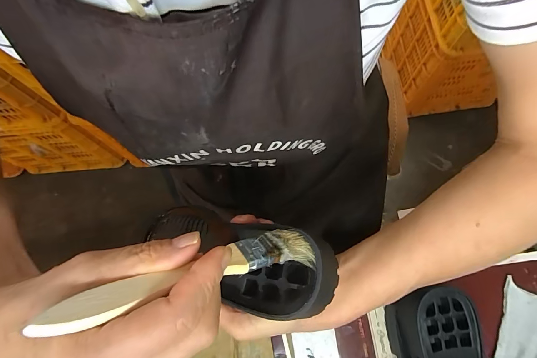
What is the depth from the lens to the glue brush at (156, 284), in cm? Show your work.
Opposite edges: (22, 331), (314, 251)
Real span across the view ~ 16.5 cm
Span in the image = sqrt((314 - 22)**2 + (331 - 251)**2) = 303 px
Focal length ~ 300 px
Distance = focal length * real span / span in the image = 300 * 16.5 / 303 = 16.3 cm
